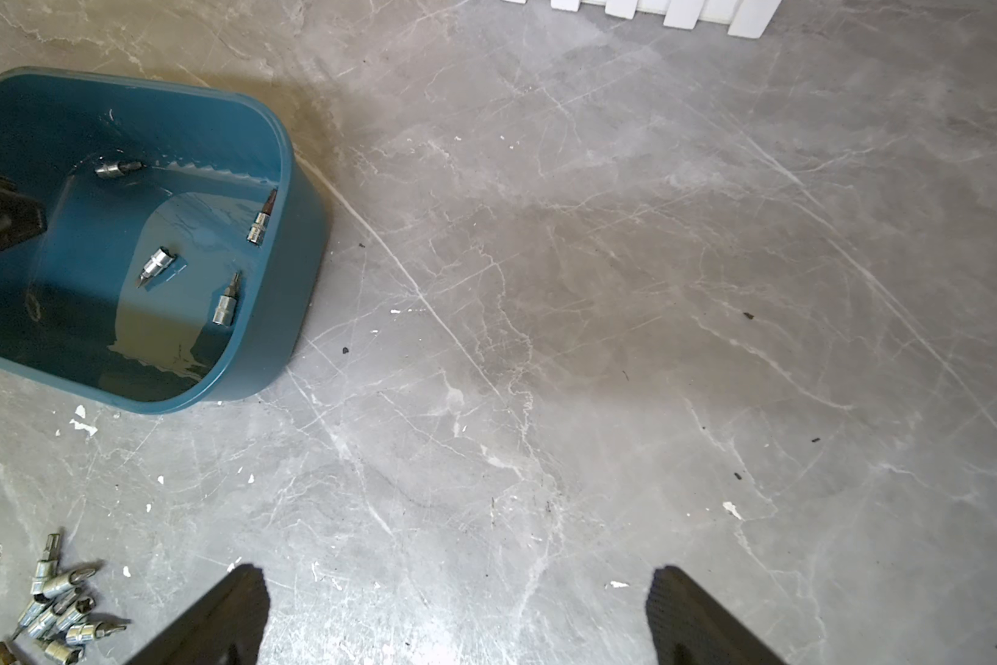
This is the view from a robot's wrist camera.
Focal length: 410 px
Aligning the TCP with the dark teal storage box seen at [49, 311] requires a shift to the left.
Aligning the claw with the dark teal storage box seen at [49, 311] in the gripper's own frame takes 0.30 metres left and 0.02 metres down.
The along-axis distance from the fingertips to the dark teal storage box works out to 0.22 metres.
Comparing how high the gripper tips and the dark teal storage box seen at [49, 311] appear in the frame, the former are lower.
